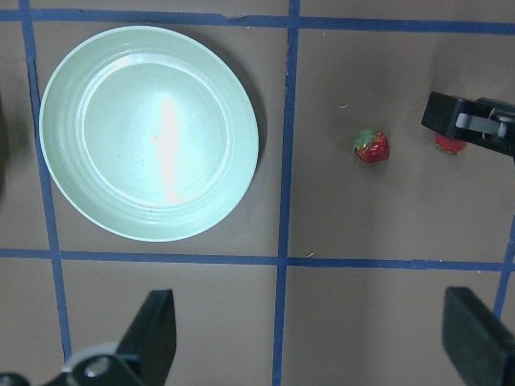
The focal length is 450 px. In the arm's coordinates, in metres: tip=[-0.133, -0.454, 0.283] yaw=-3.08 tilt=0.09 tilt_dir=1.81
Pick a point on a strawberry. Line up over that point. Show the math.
Strawberry: pixel (371, 147)
Spot straight below the gripper: (289, 142)
Error right in the image ~ 0.074 m
Error up in the image ~ -0.001 m
Image right, in the arm's axes = (cos(yaw), sin(yaw)) = (cos(-3.08), sin(-3.08)) = (-0.998, -0.062)
Image up, in the arm's axes = (-sin(yaw), cos(yaw)) = (0.062, -0.998)
Move = error right * image right + error up * image up = 0.074 * (-0.998, -0.062) + (-0.001) * (0.062, -0.998) = (-0.074, -0.004) m
Goal = tip + move = (-0.133, -0.454) + (-0.074, -0.004) = (-0.207, -0.458) m
Distance to move = sqrt((-0.074)**2 + (-0.004)**2) = 0.074 m
Lined up before the move (within 0.02 m)? 0.074 >= 0.02, so no
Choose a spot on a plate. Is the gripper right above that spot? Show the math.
Plate: pixel (148, 128)
Spot straight below the gripper: (289, 142)
Error right in the image ~ -0.133 m
Error up in the image ~ 0.017 m
Image right, in the arm's axes = (cos(yaw), sin(yaw)) = (cos(-3.08), sin(-3.08)) = (-0.998, -0.062)
Image up, in the arm's axes = (-sin(yaw), cos(yaw)) = (0.062, -0.998)
Move = error right * image right + error up * image up = -0.133 * (-0.998, -0.062) + 0.017 * (0.062, -0.998) = (0.134, -0.009) m
Goal = tip + move = (-0.133, -0.454) + (0.134, -0.009) = (0.001, -0.463) m
Distance to move = sqrt(0.134**2 + (-0.009)**2) = 0.134 m
Lined up (within 0.02 m)? 0.134 >= 0.02, so no
